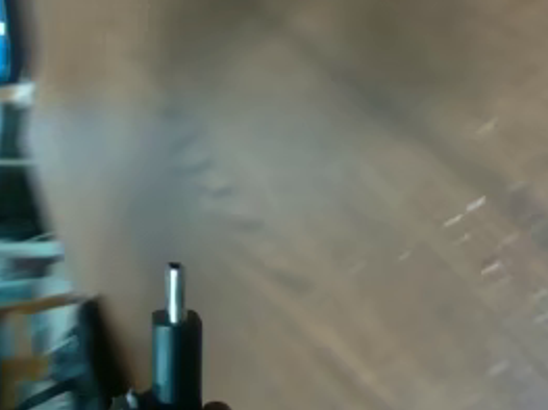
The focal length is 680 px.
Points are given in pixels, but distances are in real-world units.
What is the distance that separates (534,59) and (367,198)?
0.082 m

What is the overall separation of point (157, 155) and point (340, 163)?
201 mm

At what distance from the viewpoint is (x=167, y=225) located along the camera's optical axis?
42.8 cm

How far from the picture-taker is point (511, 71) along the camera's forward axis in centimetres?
20.5

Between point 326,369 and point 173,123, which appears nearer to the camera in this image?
point 326,369

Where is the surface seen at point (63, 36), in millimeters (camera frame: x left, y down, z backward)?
(218, -175, -676)

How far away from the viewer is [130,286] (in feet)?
1.591

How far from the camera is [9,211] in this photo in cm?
269.2

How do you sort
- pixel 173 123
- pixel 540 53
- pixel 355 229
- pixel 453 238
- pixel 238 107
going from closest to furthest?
pixel 540 53, pixel 453 238, pixel 355 229, pixel 238 107, pixel 173 123

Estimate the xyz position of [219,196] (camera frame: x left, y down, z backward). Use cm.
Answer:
(3.0, -0.5, -36.3)

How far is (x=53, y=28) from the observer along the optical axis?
714mm

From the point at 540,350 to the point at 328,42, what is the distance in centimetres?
14.5

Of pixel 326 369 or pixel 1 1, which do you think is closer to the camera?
pixel 1 1

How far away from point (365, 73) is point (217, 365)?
182 mm

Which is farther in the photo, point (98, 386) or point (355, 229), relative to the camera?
point (98, 386)

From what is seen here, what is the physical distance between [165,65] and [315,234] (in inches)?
7.74

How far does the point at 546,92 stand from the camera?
0.638 feet

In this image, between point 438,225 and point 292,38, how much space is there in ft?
0.394

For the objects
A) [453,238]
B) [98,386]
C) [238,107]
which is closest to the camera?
[453,238]

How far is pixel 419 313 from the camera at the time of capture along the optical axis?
0.771 feet

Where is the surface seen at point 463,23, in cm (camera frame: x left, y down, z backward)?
(-5.9, -5.7, -22.0)

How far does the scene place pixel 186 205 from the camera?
0.402 metres

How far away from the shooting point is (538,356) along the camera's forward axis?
0.643 feet
